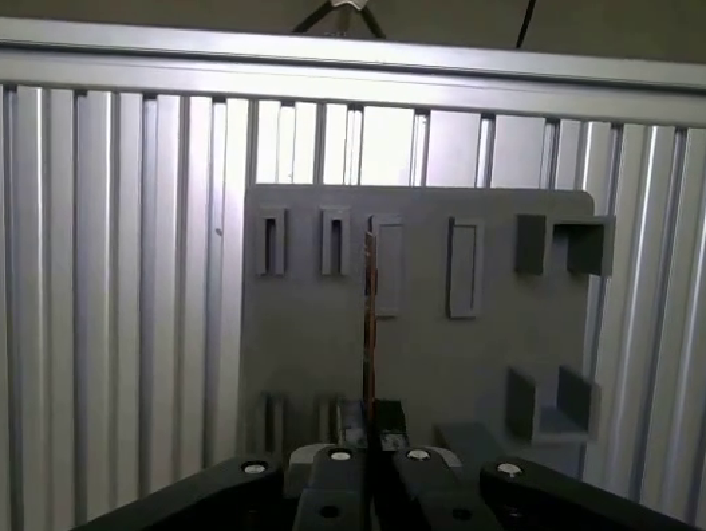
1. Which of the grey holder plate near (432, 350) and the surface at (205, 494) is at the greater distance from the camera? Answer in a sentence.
As for the grey holder plate near (432, 350) and the surface at (205, 494), the farther away is the grey holder plate near (432, 350).
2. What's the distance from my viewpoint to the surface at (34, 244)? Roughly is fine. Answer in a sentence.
Measured from the camera, the surface at (34, 244) is 0.30 m away.
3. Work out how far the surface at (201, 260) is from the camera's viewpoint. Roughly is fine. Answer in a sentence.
The surface at (201, 260) lies at roughly 0.31 m from the camera.
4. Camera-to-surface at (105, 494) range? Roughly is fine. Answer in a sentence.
The surface at (105, 494) is at a depth of 0.32 m.
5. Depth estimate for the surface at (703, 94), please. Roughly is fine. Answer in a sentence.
The distance from the camera to the surface at (703, 94) is 0.33 m.
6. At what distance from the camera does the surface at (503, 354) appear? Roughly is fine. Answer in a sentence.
The surface at (503, 354) has a depth from the camera of 0.32 m.
